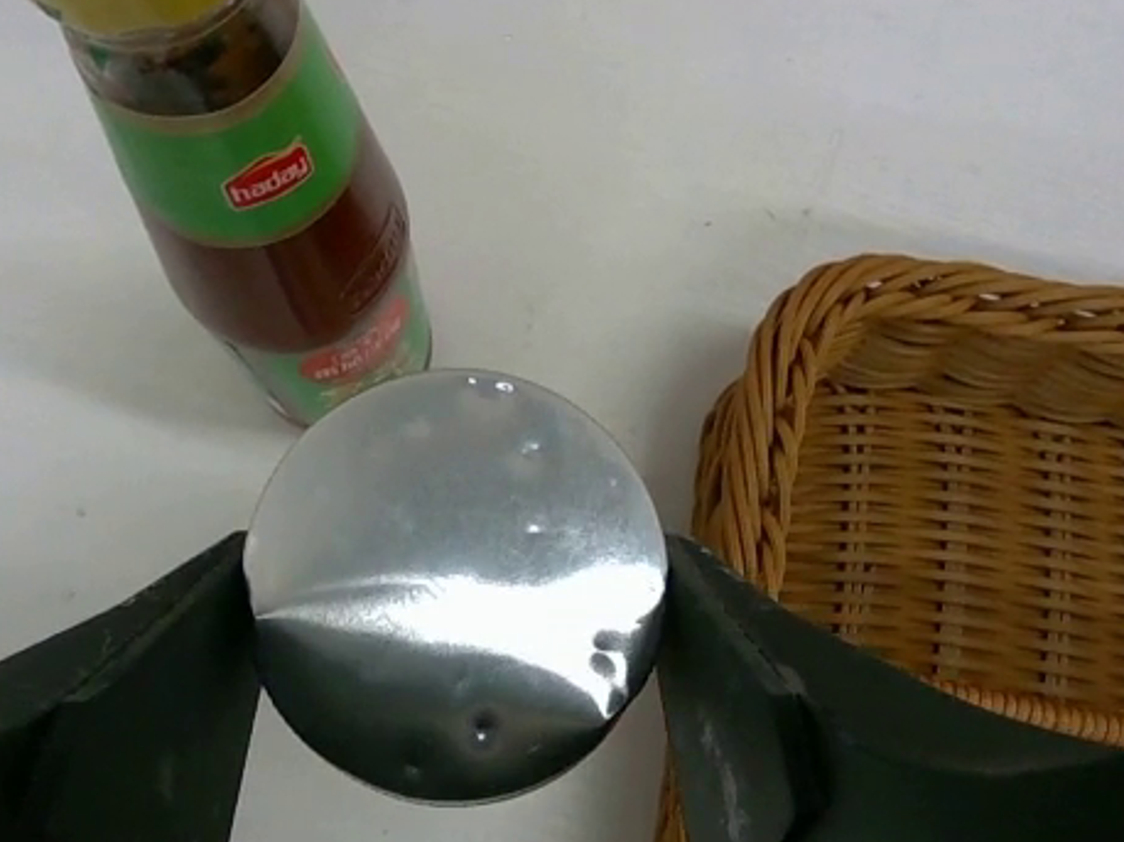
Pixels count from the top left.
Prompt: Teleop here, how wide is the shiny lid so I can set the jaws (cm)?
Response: 5.3

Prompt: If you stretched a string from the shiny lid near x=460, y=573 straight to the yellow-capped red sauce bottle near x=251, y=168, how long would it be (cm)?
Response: 7.1

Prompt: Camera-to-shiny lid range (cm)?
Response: 12.0

